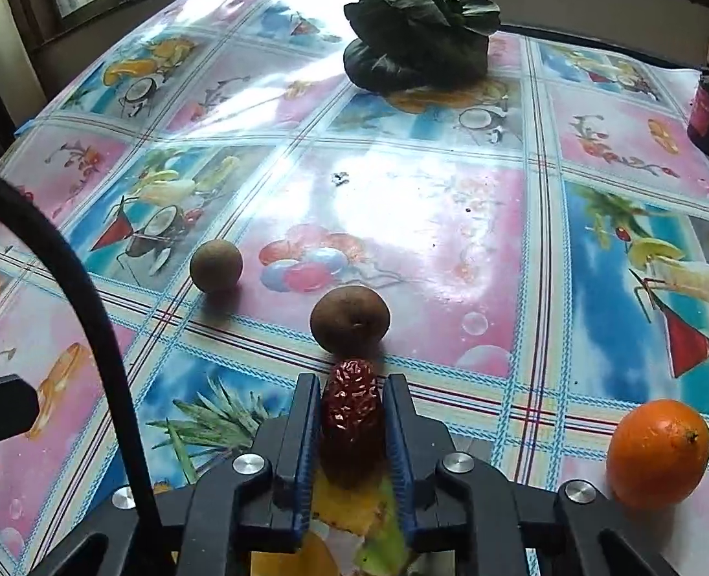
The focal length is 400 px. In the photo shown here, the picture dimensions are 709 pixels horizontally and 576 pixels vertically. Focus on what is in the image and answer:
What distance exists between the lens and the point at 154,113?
0.968 feet

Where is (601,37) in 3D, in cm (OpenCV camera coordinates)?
(32.6, -32.7, 37.1)

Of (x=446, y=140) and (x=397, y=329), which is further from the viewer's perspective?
(x=446, y=140)

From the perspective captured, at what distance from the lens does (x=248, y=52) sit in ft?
1.083

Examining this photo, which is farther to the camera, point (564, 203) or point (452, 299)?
point (564, 203)

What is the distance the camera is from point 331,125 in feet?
0.830

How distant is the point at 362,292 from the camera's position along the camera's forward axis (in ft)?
0.434

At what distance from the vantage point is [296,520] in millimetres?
66

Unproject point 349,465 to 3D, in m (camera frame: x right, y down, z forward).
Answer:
(-0.001, 0.056, 0.117)

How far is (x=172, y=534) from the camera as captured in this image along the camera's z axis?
0.060 meters

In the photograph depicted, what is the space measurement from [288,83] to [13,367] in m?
0.301

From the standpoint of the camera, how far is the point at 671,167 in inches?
7.69

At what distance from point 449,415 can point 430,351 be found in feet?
0.082

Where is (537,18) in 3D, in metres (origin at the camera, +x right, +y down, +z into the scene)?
(0.508, -0.740, 0.830)

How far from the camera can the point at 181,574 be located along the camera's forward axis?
0.047 metres

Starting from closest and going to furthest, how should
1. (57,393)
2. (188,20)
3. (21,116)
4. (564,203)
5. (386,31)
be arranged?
(57,393)
(564,203)
(386,31)
(188,20)
(21,116)

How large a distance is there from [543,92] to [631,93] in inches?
4.14

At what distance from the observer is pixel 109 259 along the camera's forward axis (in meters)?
0.195

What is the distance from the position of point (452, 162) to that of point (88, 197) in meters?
0.259

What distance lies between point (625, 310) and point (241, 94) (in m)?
0.322

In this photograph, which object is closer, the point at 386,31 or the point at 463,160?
the point at 463,160

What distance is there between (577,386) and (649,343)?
40mm

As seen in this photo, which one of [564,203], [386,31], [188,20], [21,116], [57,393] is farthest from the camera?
[21,116]
